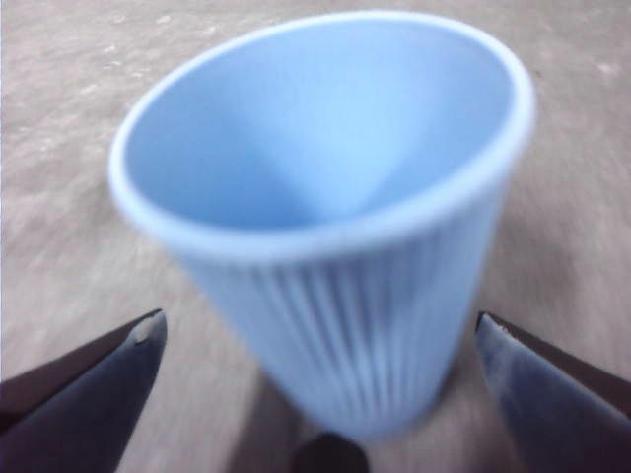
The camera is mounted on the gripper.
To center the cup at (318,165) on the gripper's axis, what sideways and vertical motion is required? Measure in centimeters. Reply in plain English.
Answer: To center the cup at (318,165) on the tool axis, the gripper moves 0.1 centimeters left and 4.4 centimeters up.
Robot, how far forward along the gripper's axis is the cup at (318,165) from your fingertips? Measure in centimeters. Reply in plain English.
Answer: To be level with the cup at (318,165), the gripper must still advance 1.8 centimeters.
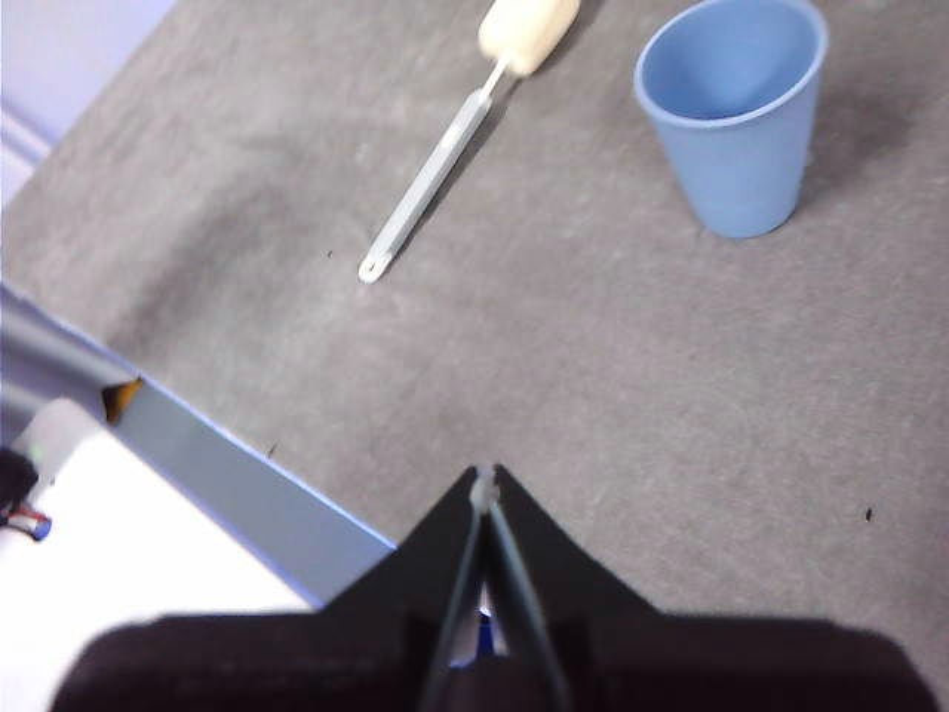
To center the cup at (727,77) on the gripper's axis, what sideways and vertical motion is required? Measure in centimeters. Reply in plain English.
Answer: To center the cup at (727,77) on the tool axis, the gripper moves 12.7 centimeters right and 8.0 centimeters up.
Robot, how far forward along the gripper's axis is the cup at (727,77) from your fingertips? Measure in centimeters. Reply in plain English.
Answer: To be level with the cup at (727,77), the gripper must still advance 26.6 centimeters.
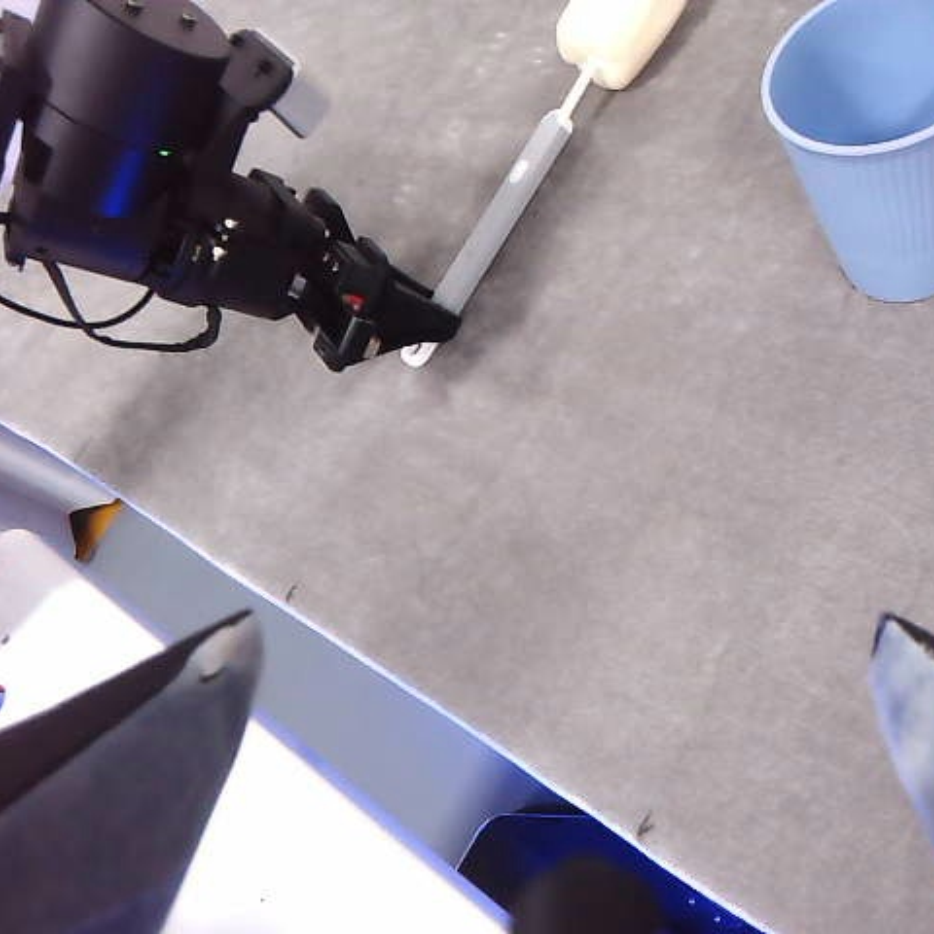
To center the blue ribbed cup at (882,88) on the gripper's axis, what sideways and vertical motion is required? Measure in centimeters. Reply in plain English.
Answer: To center the blue ribbed cup at (882,88) on the tool axis, the gripper moves 12.3 centimeters right and 8.5 centimeters up.
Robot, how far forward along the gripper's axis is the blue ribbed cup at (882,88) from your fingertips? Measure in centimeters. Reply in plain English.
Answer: To be level with the blue ribbed cup at (882,88), the gripper must still advance 26.3 centimeters.
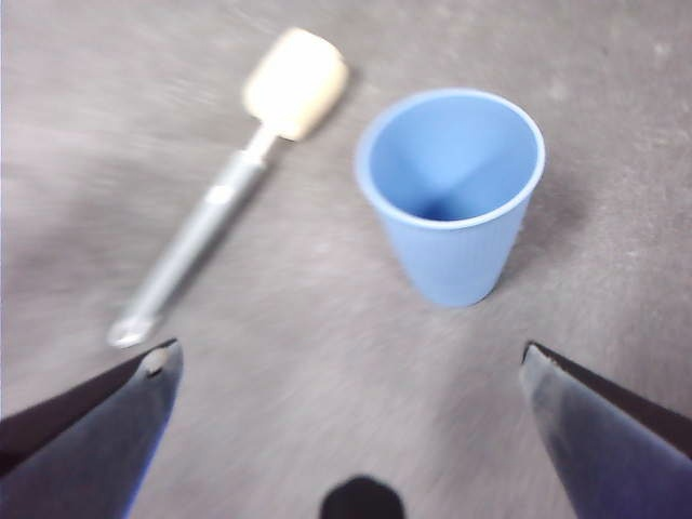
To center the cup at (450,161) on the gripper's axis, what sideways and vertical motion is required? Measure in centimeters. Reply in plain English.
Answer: To center the cup at (450,161) on the tool axis, the gripper moves 5.5 centimeters right and 2.3 centimeters up.
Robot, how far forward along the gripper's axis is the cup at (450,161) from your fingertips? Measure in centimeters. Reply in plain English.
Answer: To be level with the cup at (450,161), the gripper must still advance 16.4 centimeters.
